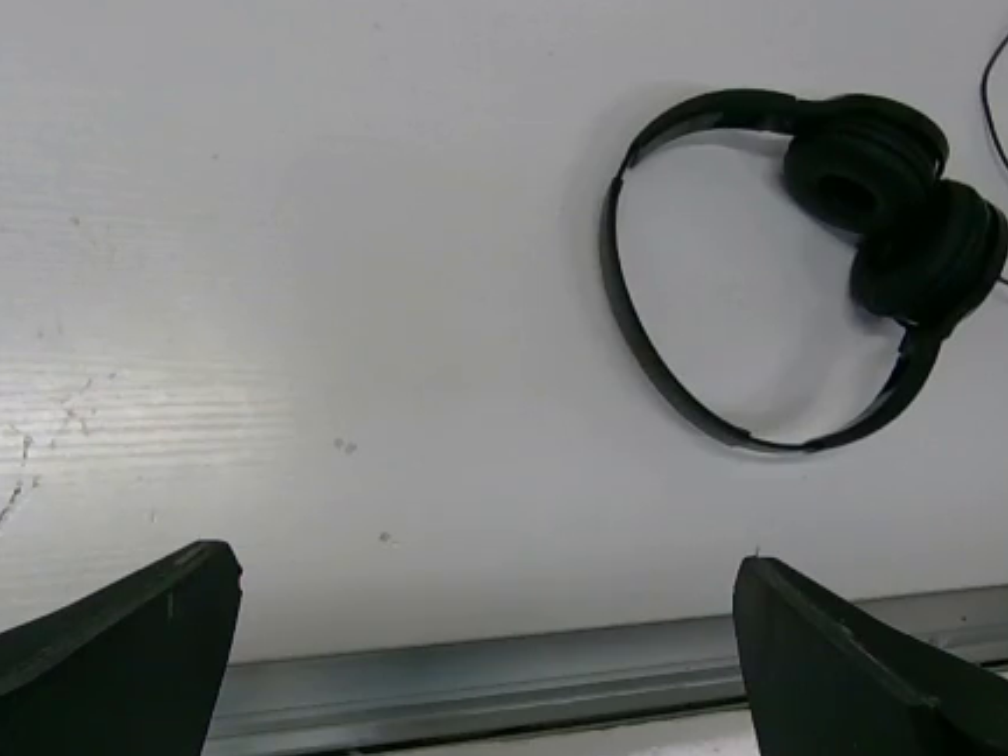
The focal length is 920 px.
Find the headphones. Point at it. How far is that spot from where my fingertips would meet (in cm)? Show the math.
Where the fingertips would meet: at (480, 568), depth ≈ 14.9 cm
Headphones: at (862, 166), depth ≈ 39.7 cm
Forward = object depth - fingertip depth = 39.7 - 14.9 = 24.8 cm
Right of the fingertips ≈ 15.6 cm
Down from the fingertips ≈ -14.7 cm
Distance = √(forward² + right² + down²) = √(24.8² + 15.6² + (-14.7)²) = 32.8 cm
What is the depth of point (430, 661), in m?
0.378
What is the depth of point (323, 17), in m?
0.376
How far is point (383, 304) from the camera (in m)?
0.378
